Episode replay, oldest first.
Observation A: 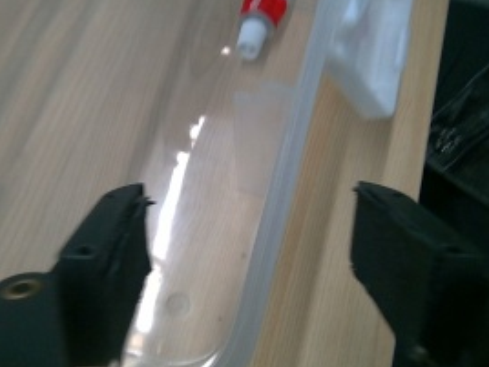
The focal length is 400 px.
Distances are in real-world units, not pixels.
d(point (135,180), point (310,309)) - 11 cm
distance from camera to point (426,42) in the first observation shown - 24 cm
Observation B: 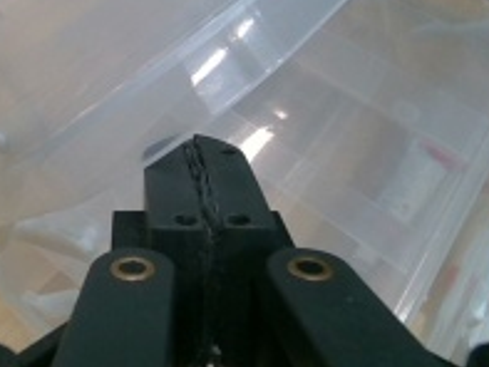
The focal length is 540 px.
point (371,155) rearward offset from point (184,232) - 34 cm
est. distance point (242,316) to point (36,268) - 27 cm
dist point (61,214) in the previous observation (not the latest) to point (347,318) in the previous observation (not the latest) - 16 cm
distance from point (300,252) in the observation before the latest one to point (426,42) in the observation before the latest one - 15 cm
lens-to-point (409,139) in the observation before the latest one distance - 22 cm
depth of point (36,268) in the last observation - 32 cm
